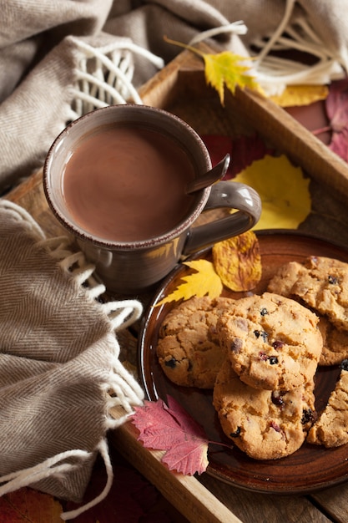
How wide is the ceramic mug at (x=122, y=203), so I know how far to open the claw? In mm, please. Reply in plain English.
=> To fit around the ceramic mug at (x=122, y=203), the fingers should spread 104 millimeters.
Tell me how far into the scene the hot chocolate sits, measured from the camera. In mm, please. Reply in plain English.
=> From the viewpoint of this photo, the hot chocolate is 593 millimeters away.
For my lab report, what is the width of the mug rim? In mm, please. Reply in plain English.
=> Measured across, the mug rim comes to 95 millimeters.
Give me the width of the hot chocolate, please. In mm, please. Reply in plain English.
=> Side to side, the width of the hot chocolate is about 77 millimeters.
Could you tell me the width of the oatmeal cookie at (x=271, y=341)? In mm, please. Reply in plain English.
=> The breadth of the oatmeal cookie at (x=271, y=341) is about 62 millimeters.
